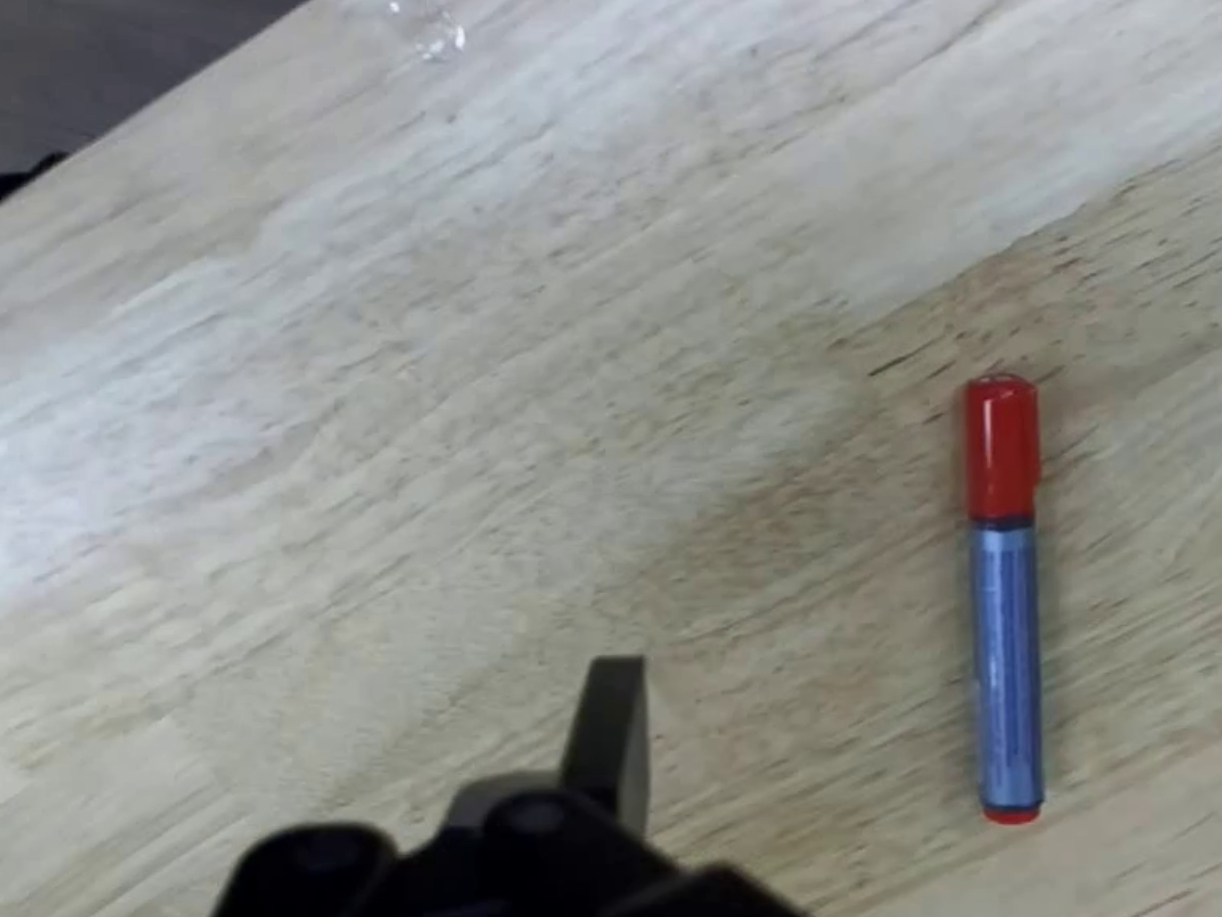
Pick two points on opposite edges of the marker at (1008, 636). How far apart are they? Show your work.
True size ≈ 12.9 cm
Edges: (1000, 374), (1014, 823)
Apparent size = √((1014 − 1000)² + (823 − 374)²) = 449 px
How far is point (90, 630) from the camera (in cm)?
34.3
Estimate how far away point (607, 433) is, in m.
0.32
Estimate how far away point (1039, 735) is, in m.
0.33
